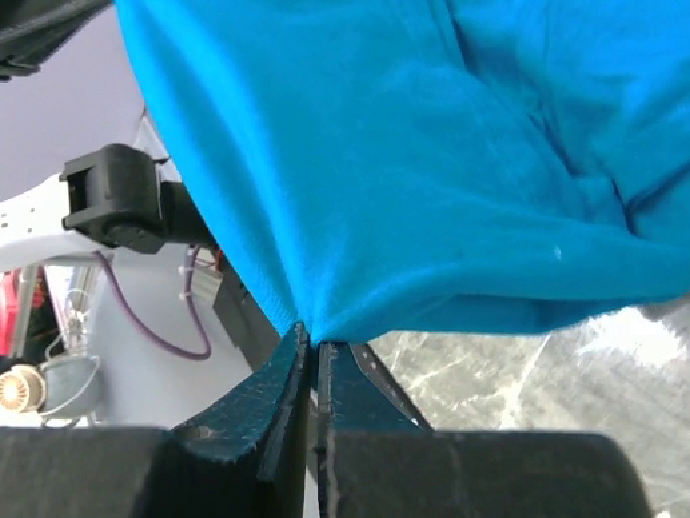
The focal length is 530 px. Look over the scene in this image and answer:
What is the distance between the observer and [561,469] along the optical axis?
3.2 cm

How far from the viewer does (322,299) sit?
14.4 centimetres

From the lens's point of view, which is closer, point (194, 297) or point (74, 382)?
point (194, 297)

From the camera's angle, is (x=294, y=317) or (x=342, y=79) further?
(x=342, y=79)

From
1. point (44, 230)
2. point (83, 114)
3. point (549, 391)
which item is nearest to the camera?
point (549, 391)

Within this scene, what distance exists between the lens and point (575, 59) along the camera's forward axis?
10.24 inches

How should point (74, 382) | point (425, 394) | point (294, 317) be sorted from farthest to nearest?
point (74, 382) > point (425, 394) > point (294, 317)

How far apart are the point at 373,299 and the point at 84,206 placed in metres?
0.39

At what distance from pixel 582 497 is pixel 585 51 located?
0.28m

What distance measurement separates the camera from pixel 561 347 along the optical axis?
0.28m

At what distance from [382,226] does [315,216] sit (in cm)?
2.2

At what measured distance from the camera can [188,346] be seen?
0.60 metres

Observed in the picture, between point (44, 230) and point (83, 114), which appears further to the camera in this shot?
point (83, 114)

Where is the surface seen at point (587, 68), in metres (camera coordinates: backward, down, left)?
(-0.256, -0.092, -0.118)

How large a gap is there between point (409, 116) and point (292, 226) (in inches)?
3.78

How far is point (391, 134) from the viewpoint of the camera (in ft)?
0.70

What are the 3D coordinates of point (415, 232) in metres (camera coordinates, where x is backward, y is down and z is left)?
(-0.172, -0.008, -0.023)

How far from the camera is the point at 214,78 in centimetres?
19.7

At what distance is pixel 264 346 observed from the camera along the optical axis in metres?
0.48

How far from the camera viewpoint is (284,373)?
10.0 centimetres

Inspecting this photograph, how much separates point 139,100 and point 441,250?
2.258 feet

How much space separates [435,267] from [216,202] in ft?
0.25

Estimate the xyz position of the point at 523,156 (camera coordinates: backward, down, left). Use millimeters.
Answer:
(-246, -48, -83)
